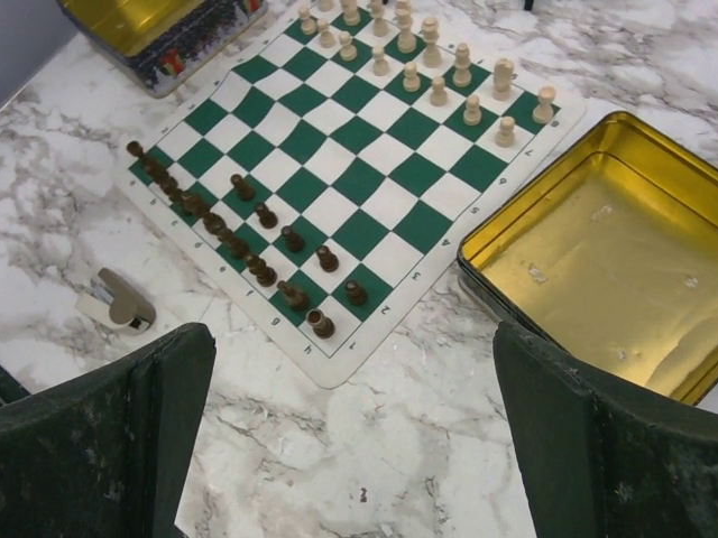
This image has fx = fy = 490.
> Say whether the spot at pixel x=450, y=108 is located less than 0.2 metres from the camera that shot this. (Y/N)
N
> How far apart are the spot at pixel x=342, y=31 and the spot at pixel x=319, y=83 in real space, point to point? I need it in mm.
54 millimetres
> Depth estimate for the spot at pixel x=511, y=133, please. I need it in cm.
40.8 centimetres
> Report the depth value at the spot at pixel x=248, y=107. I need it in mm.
496 millimetres
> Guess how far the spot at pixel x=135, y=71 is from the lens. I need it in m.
0.494 metres
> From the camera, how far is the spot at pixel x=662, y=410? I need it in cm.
7.7 centimetres
